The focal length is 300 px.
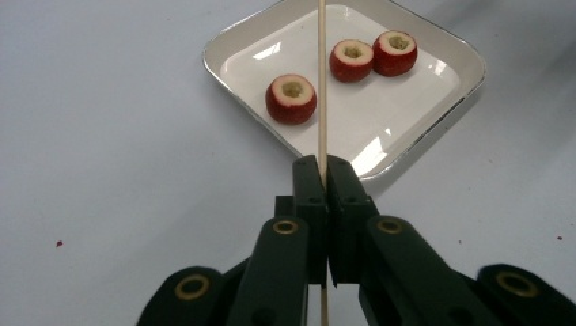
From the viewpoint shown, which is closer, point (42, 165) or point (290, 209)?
point (290, 209)

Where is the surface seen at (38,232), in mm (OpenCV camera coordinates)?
(-132, 37, 154)

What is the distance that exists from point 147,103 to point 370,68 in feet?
0.50

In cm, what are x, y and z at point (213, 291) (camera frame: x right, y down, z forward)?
(-1.4, 2.4, 5.6)

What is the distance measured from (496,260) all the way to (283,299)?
14.6cm

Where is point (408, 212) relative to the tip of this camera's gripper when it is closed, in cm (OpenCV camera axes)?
(5.6, 1.9, 4.7)

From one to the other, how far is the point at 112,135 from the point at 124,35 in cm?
10.1

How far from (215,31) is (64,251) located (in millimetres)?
184

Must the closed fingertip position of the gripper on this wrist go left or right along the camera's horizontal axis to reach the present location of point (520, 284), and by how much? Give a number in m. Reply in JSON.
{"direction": "right", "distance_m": 0.035}

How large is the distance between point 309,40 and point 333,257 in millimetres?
192

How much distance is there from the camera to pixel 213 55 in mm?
205

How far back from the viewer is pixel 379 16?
23.7cm

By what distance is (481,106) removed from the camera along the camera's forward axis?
199mm

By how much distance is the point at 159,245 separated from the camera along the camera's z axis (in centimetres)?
15.1

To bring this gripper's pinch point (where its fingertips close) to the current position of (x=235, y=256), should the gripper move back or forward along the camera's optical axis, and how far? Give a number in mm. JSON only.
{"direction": "forward", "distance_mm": 35}

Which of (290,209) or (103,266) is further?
(103,266)

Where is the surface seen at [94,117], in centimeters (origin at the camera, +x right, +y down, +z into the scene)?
(-12.8, -3.0, 19.4)

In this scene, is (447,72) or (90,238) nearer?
(90,238)

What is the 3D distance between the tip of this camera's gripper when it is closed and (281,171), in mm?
61

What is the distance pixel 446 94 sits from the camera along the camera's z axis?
20.2cm

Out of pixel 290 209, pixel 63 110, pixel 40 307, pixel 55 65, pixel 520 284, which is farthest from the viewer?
pixel 55 65

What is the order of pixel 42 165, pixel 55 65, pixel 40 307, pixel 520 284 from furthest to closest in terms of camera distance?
pixel 55 65 > pixel 42 165 > pixel 40 307 > pixel 520 284

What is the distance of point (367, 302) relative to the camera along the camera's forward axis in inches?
2.82

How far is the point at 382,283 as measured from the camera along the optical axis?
6.1cm

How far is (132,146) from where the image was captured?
18.2 centimetres

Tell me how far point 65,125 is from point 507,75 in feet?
1.01

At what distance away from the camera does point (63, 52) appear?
227 millimetres
